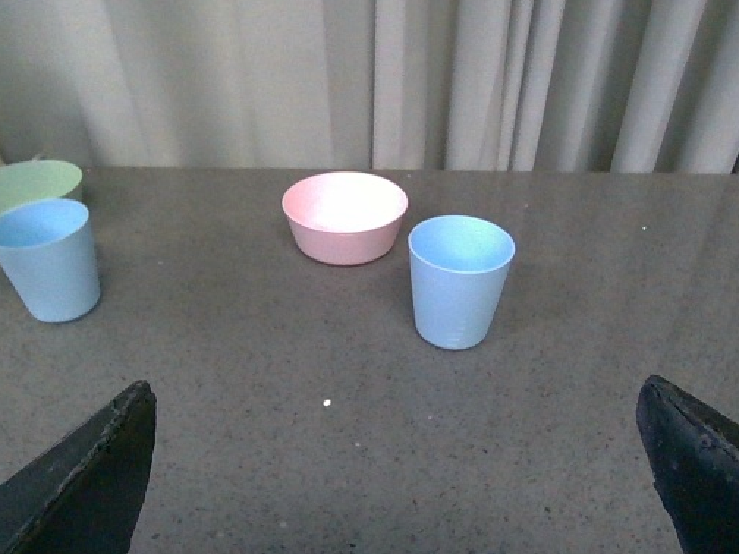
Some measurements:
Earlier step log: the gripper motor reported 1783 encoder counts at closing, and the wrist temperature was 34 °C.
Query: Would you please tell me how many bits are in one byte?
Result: Eight bits
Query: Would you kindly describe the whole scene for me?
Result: Several pastel cups and bowls in blue, pink and green sit on a dark, speckled surface. Pale curtains hang behind it, and two dark gripper fingers reach in from the lower corners.
Query: Work out how far the surface at <729, 57> is from the camera's viewpoint. (Unit: mm) Just the number.
Result: 648
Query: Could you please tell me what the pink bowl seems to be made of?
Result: The pink bowl appears to be made of plastic.
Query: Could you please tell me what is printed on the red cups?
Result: The cups in view are actually light blue rather than red, and they look plain with no visible printing.
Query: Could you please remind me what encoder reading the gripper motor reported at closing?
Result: The gripper motor reported 1783 encoder counts at closing.
Query: how far away is the surface at <377, 5> from the camera in this shot
(Unit: mm) Just the number.
Result: 611
